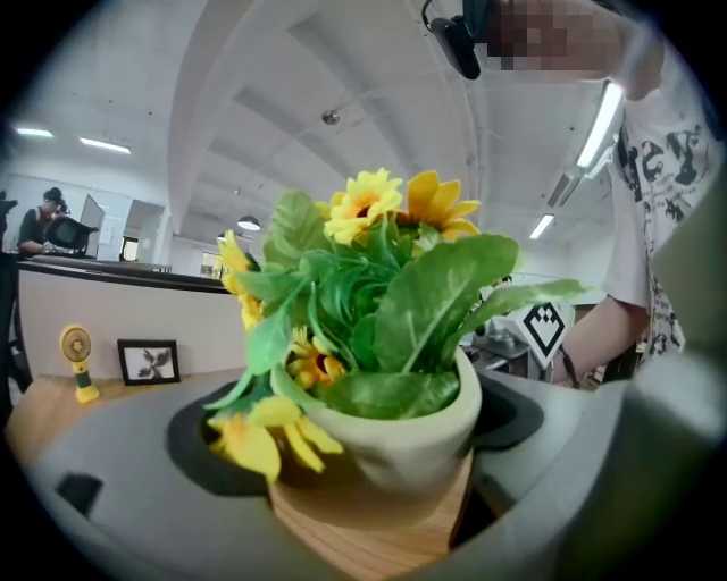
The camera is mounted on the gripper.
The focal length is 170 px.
For the spot at pixel (301, 182) and the spot at pixel (206, 259), whose distance to the camera is larger? Answer: the spot at pixel (206, 259)
What's the depth to the spot at pixel (315, 139)? Answer: approximately 2.4 metres
How far off is the spot at pixel (280, 163) from whoever took this picture? Answer: approximately 2.9 metres
Less than 1 metre from the camera: is that where the spot at pixel (298, 137) is? True or false? Answer: false
Which object has the greater depth, the spot at pixel (272, 288) or the spot at pixel (222, 305)? Answer: the spot at pixel (222, 305)
